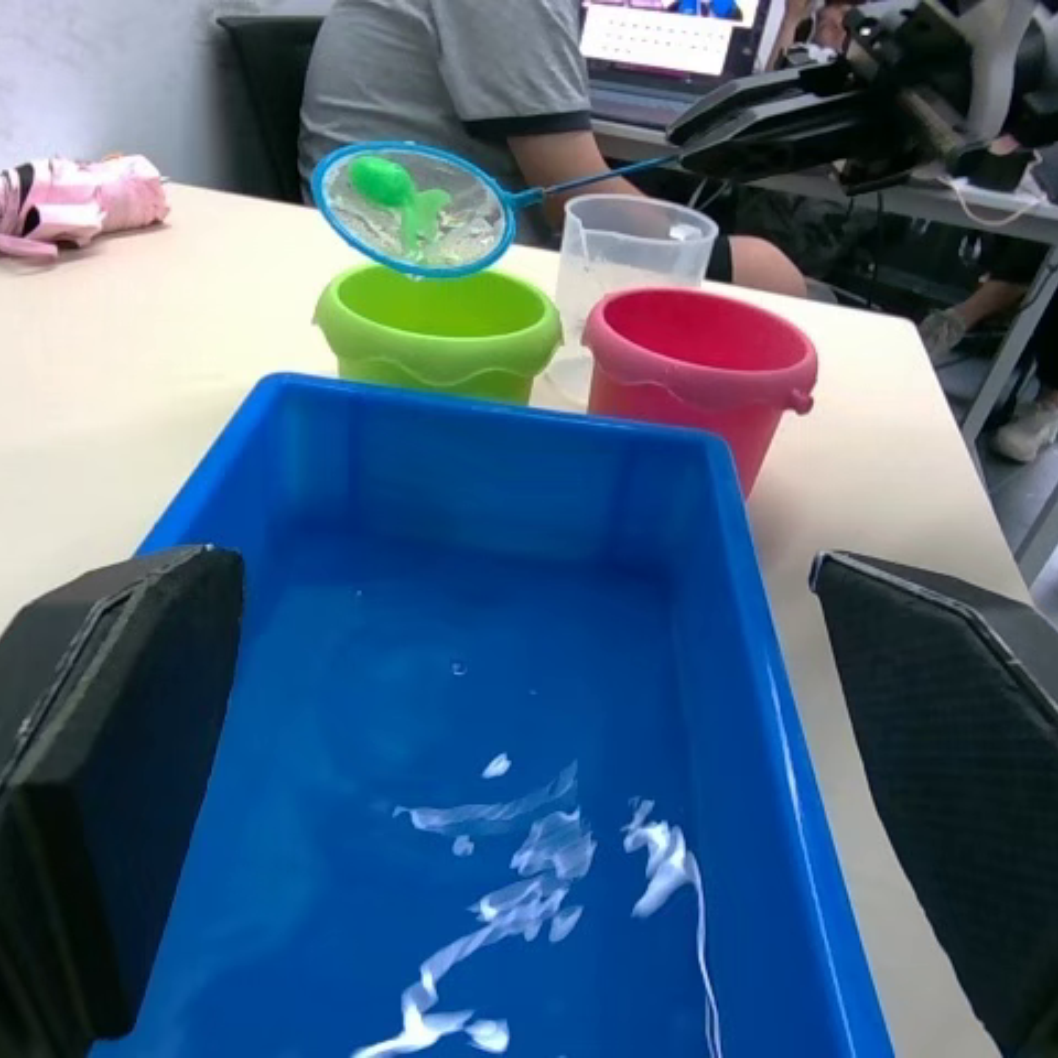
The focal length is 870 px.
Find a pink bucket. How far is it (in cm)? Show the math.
Position in the image: (655, 362)
Edge pixels: (591, 314), (782, 415)
Apparent size = √((782 − 591)² + (415 − 314)²) = 216 px
Actual size ≈ 9.6 cm
Depth = focal length × actual size / apparent size = 870 × 9.6 / 216 = 38.7 cm
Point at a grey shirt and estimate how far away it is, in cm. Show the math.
Position in the image: (455, 76)
Edge pixels: (305, 94), (587, 94)
Apparent size = 587 − 305 = 282 px
Actual size ≈ 31.9 cm
Depth = focal length × actual size / apparent size = 870 × 31.9 / 282 = 98.4 cm
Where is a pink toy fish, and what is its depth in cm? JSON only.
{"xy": [45, 203], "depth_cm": 64.1}
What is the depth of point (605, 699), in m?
0.308
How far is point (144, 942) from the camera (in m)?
0.070
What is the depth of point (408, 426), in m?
0.347
